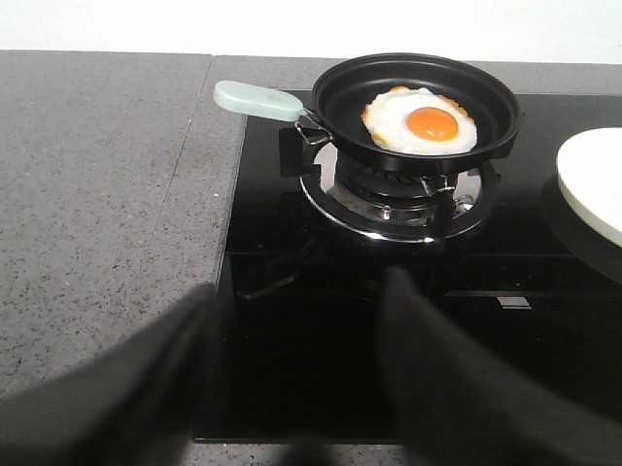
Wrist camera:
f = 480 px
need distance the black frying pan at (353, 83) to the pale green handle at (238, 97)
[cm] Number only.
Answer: 14.9
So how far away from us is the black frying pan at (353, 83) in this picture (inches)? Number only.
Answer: 17.3
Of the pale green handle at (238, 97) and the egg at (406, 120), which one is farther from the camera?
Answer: egg
